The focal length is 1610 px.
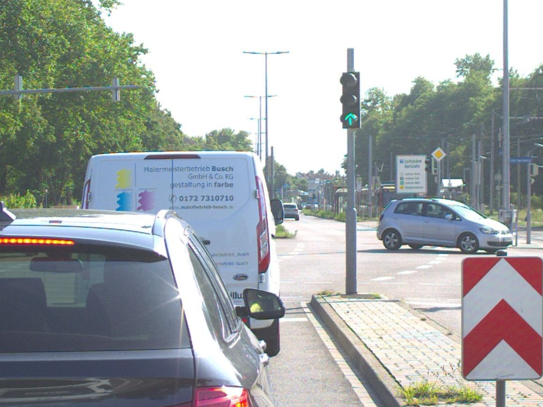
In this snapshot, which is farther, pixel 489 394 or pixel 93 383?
pixel 489 394

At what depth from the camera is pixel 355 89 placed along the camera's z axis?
23050mm

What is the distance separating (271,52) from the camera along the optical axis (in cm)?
7819

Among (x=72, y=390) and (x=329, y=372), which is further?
(x=329, y=372)

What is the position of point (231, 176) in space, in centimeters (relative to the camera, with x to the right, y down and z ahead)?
(-37, -24, 1480)

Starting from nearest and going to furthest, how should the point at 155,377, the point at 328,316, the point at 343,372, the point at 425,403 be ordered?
the point at 155,377 < the point at 425,403 < the point at 343,372 < the point at 328,316

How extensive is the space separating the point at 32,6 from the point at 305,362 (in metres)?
52.5

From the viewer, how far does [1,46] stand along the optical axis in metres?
66.8

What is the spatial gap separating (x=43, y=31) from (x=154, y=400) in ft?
206

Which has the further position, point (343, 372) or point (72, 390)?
point (343, 372)

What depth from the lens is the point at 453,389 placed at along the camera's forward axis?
11669 millimetres

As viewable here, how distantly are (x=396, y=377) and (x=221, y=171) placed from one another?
9.97 ft

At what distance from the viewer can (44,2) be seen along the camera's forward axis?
66.4 m

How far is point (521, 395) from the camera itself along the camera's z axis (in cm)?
1164

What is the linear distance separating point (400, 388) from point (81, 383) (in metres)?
7.71

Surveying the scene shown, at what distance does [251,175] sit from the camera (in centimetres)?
1485

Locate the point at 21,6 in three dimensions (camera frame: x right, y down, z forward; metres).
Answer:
(-10.13, -7.95, 65.18)

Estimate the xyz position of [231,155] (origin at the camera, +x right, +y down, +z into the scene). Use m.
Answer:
(-0.37, -0.44, 14.83)

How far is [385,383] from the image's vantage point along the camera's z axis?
1295 cm

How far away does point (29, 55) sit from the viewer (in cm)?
6574

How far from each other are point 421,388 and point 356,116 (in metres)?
11.5

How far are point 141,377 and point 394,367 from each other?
889 cm

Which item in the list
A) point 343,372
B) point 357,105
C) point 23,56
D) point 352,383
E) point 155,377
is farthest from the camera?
point 23,56
